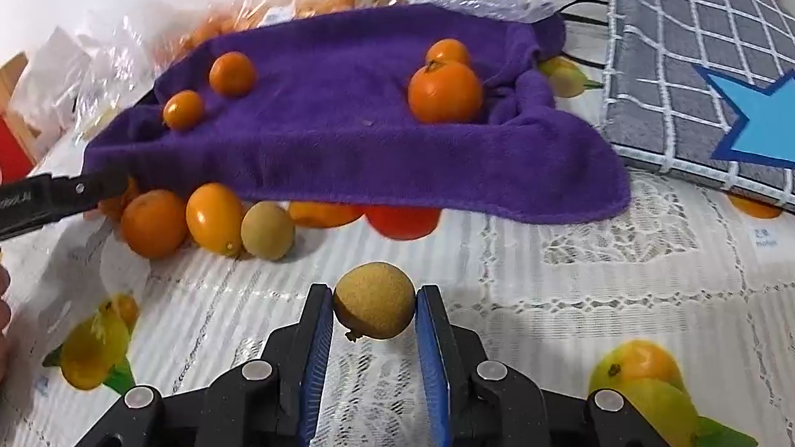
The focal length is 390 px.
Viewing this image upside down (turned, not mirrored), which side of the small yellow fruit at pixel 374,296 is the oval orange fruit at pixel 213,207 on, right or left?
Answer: Right
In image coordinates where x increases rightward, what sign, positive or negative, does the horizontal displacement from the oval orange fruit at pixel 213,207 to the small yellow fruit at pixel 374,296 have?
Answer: Positive
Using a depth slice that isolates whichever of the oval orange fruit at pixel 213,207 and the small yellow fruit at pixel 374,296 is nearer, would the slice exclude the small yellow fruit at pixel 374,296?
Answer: No
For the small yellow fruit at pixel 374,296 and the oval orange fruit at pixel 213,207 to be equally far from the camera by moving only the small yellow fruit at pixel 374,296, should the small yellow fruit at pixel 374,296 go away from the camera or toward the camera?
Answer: Away from the camera
